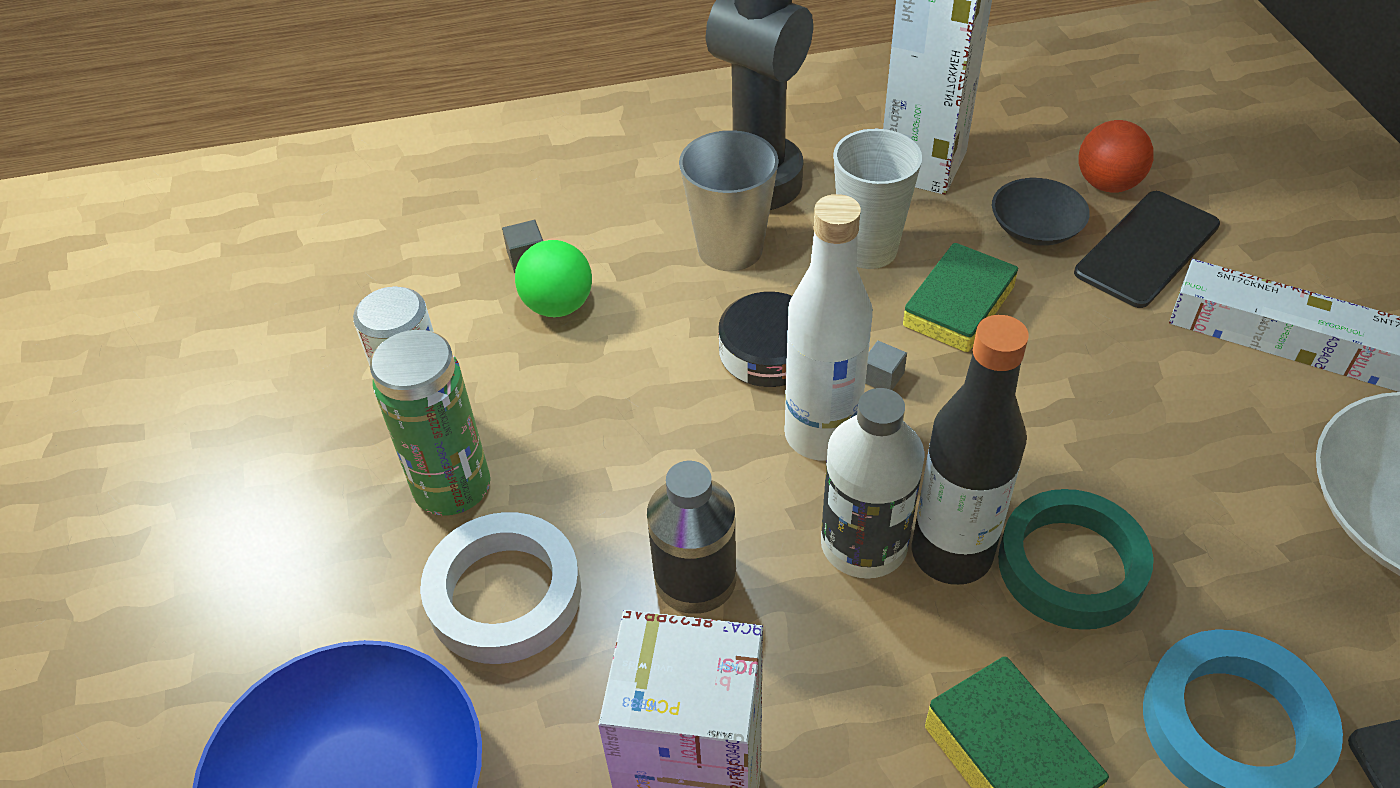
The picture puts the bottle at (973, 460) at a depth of 746 mm.
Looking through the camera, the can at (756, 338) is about 970 mm away.
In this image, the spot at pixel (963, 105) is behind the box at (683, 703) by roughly 475 mm.
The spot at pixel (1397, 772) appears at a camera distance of 743 mm.
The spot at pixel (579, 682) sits 812 mm from the camera.
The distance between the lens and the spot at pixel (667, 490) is 773 mm.
